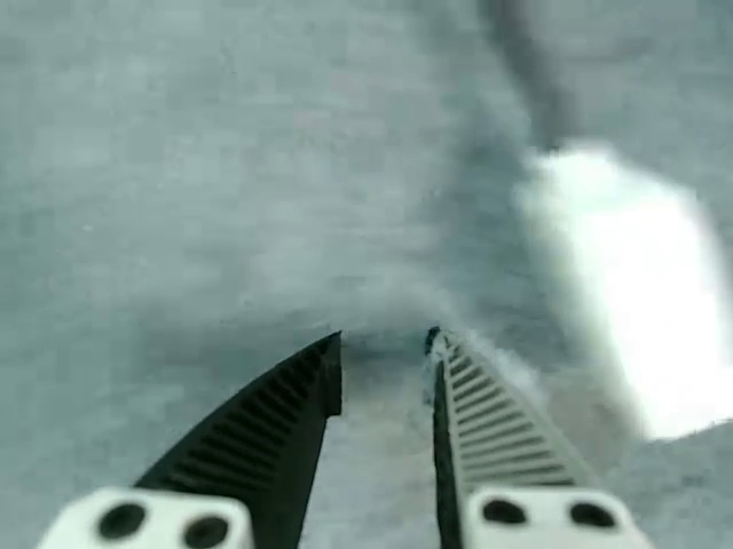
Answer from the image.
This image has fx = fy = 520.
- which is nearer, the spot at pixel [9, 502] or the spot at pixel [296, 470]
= spot at pixel [296, 470]
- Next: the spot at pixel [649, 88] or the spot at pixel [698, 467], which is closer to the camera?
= spot at pixel [649, 88]
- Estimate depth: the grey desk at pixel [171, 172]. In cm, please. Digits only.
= 10.2
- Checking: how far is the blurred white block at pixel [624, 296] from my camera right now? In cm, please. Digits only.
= 11.5
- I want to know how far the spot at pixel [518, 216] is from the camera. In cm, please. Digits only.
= 10.7
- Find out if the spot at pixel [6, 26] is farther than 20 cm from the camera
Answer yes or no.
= No
